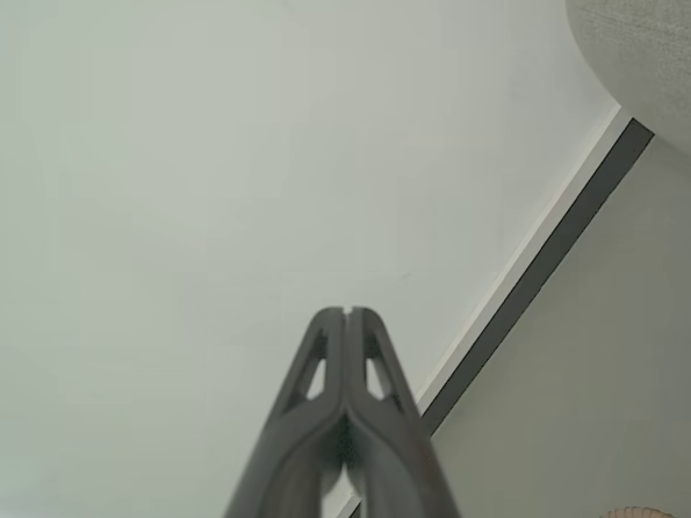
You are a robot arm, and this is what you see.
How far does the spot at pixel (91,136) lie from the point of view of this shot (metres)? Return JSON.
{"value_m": 0.667}

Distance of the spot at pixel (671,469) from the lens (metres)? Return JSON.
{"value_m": 0.547}

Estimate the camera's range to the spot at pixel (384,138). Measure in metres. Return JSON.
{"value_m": 0.703}

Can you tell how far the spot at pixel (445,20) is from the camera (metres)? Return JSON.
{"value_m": 0.642}

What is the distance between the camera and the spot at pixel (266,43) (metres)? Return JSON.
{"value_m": 0.636}

